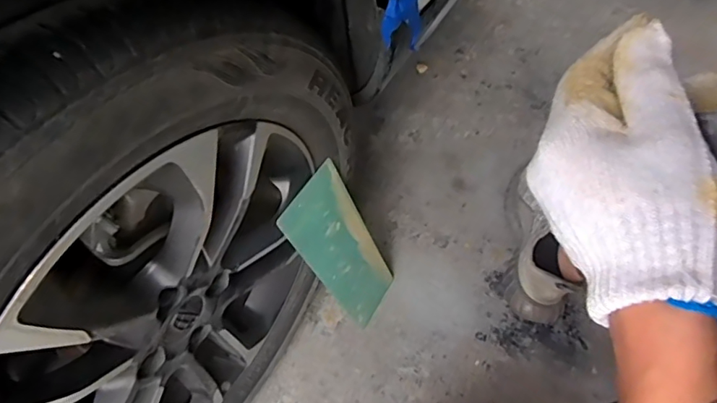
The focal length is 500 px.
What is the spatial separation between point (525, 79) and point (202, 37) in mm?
824

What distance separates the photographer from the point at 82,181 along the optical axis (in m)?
0.29

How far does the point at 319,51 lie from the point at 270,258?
9.76 inches

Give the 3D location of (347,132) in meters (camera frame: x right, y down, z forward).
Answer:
(-0.013, -0.081, 0.591)

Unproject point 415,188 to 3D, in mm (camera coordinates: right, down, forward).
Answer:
(105, -24, 918)

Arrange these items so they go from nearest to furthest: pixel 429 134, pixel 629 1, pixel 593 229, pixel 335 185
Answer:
pixel 593 229, pixel 335 185, pixel 429 134, pixel 629 1

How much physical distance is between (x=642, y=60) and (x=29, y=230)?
0.32 metres

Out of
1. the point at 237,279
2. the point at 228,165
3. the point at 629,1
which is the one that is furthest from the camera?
the point at 629,1

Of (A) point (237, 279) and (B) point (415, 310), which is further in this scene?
(B) point (415, 310)

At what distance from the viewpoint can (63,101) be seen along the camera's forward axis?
0.878 feet

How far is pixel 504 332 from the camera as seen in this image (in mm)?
792

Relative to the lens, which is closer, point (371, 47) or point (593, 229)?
point (593, 229)

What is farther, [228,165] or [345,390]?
[345,390]

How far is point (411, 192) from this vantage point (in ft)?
3.01

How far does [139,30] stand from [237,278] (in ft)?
1.04

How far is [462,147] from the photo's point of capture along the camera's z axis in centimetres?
94.7

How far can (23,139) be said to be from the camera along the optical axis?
0.838 ft

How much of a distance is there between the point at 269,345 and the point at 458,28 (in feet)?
2.49

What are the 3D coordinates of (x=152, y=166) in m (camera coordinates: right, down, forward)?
(-0.144, -0.025, 0.354)

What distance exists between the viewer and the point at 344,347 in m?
0.80

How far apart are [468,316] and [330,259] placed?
277 millimetres

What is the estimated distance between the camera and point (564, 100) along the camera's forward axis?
24.1 cm

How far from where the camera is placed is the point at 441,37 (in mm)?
1068
